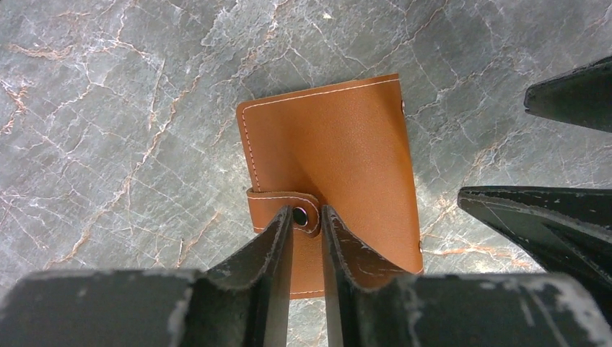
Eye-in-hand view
Q: Measured only along the gripper's pointing direction, how far away from the fingertips is the brown card holder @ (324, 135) in mm? Number only.
A: 24
Q: Tell me how far the end effector's fingertips are from the small metal snap stud @ (300, 217). [mm] Number only.
A: 4
Q: Sideways adjustment for the brown card holder in mm?
A: right 8
